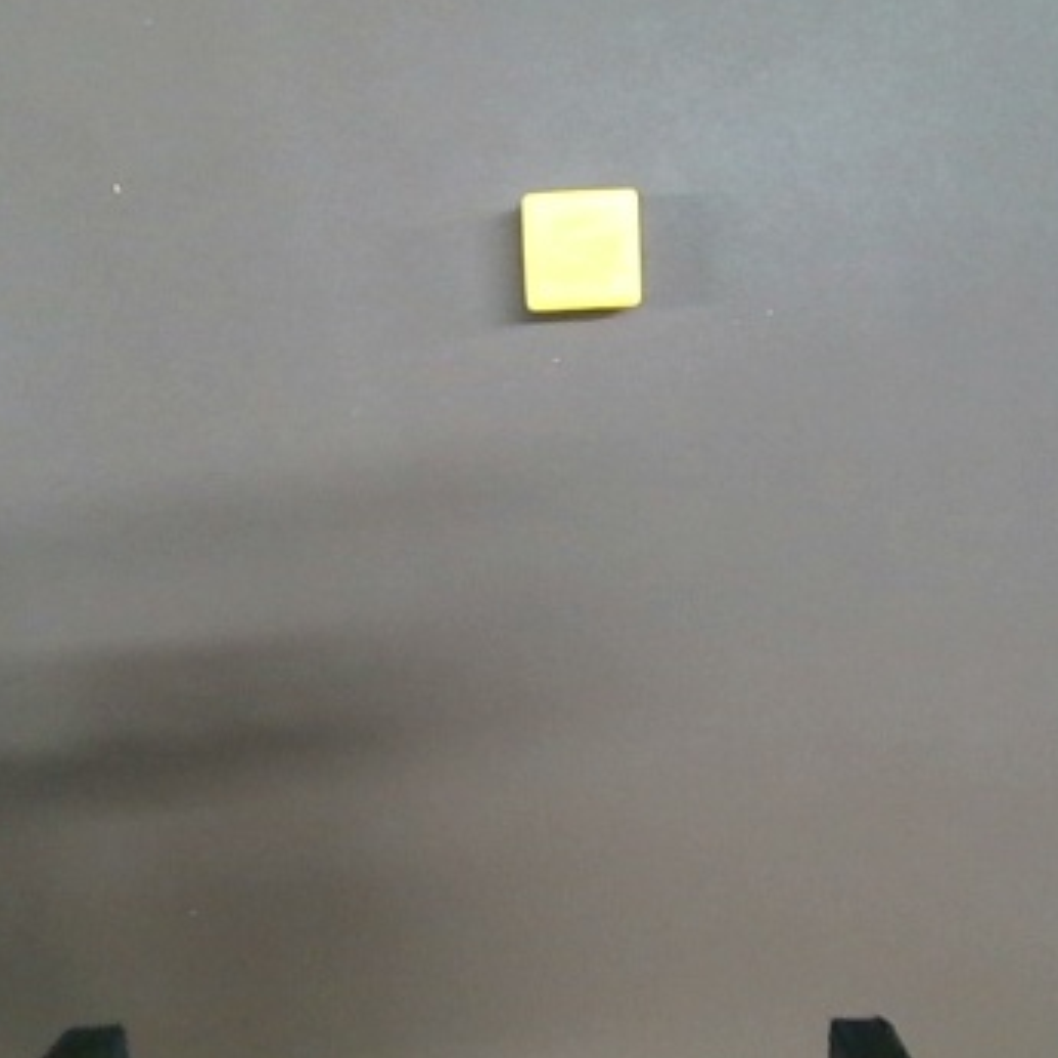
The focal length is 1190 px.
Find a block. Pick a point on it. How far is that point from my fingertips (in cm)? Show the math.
Where the fingertips would meet: pixel (481, 1041), depth ≈ 16.4 cm
Block: pixel (584, 234), depth ≈ 52.2 cm
Forward = object depth − fingertip depth = 52.2 − 16.4 = 35.8 cm
Right of the fingertips ≈ 2.2 cm
Down from the fingertips ≈ -22.4 cm
Straight-line distance = √(forward² + right² + down²) = √(35.8² + 2.2² + (-22.4)²) = 42.3 cm
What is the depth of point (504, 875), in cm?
64.2
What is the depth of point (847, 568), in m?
0.600
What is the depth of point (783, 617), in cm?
60.6
